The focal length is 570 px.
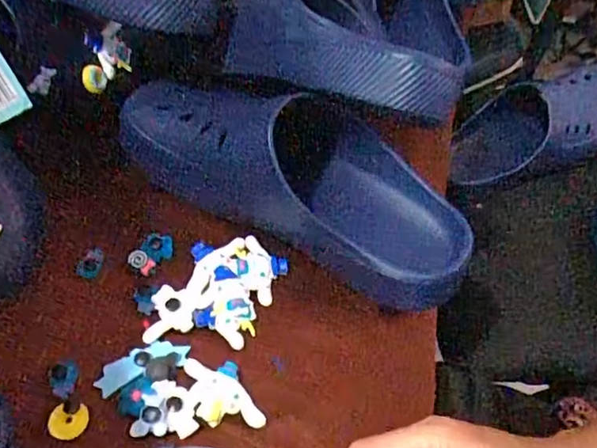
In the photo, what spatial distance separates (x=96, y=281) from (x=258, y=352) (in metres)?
0.137

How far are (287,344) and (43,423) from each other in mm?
166

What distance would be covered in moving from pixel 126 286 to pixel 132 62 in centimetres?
22.4

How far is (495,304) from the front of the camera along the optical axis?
0.696 m

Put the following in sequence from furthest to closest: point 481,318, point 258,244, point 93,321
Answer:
point 481,318, point 258,244, point 93,321

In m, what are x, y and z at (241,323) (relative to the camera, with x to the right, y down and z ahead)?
(-0.041, 0.071, 0.409)

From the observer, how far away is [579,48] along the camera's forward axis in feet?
5.374

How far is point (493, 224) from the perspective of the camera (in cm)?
71.5

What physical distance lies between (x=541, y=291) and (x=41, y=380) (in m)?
0.549

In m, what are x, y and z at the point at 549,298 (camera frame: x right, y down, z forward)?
(0.292, 0.087, 0.670)

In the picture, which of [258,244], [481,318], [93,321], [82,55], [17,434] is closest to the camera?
[17,434]

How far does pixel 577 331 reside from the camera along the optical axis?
2.149ft

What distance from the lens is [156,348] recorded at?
397mm

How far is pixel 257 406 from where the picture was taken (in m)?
0.372

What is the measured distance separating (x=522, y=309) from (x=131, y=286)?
46.9 centimetres

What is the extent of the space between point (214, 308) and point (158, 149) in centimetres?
15.5

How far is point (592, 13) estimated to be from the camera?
1589 millimetres

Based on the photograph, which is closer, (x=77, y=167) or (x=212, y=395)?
(x=212, y=395)

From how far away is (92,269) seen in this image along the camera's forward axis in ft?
1.430

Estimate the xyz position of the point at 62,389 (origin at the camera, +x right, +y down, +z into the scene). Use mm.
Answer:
(-155, 109, 373)

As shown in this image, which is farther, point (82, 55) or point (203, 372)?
point (82, 55)

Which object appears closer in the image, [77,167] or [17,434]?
[17,434]

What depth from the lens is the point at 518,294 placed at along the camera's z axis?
27.18 inches
